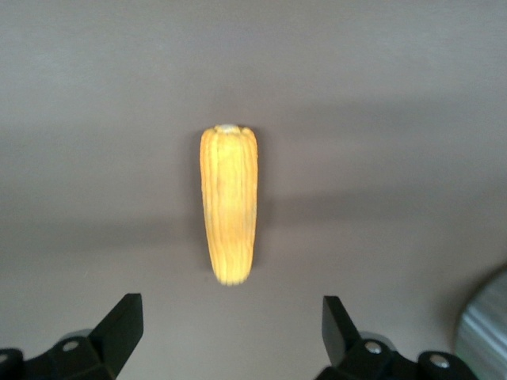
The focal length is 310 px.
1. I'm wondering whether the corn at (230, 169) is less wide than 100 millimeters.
yep
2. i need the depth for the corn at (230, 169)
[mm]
approximately 255 millimeters
